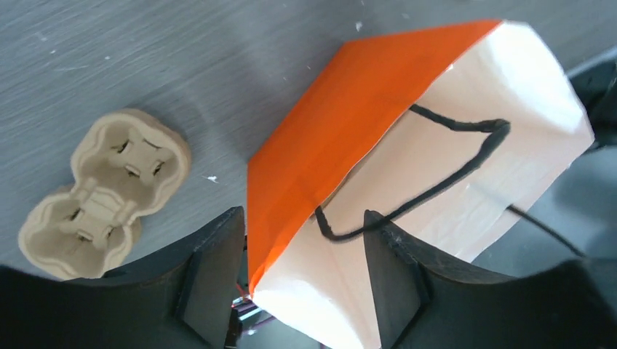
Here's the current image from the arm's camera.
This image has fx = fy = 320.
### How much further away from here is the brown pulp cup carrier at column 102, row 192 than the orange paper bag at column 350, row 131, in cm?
13.5 centimeters

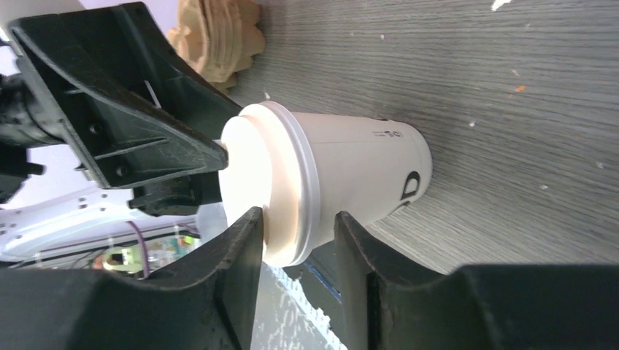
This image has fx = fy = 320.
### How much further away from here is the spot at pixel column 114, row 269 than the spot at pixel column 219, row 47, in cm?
57.6 centimeters

